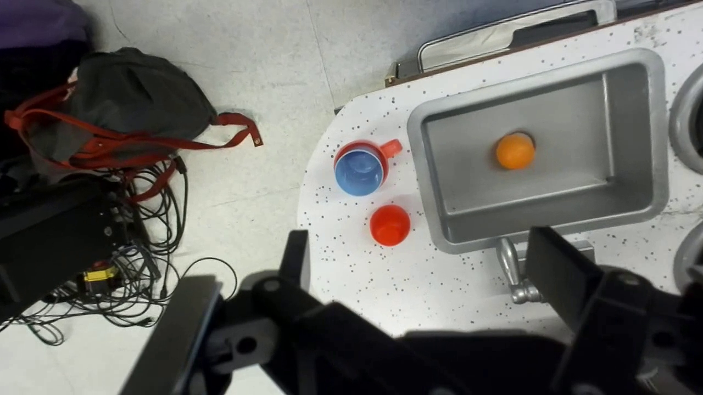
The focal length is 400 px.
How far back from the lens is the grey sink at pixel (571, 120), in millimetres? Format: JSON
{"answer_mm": 474}
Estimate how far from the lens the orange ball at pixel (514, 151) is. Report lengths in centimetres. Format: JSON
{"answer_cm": 46.8}
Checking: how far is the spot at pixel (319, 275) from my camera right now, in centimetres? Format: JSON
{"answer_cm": 51.7}
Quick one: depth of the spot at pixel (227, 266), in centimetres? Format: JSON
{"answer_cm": 120.4}
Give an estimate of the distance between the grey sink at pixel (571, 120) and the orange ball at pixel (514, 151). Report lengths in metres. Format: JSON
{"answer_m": 0.078}
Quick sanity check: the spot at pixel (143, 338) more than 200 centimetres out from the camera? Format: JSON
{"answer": false}
